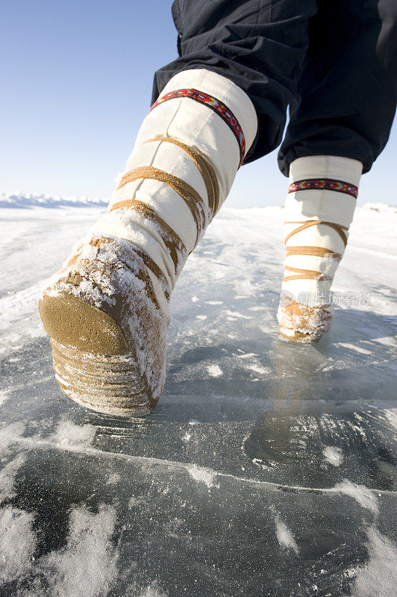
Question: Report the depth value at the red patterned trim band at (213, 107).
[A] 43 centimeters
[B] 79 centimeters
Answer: [A]

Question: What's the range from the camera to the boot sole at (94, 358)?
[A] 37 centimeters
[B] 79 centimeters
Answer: [A]

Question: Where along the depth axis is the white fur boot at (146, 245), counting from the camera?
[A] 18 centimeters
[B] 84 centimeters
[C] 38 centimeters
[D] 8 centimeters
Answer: [C]

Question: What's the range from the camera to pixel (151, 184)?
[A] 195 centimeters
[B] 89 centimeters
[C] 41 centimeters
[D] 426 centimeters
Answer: [C]

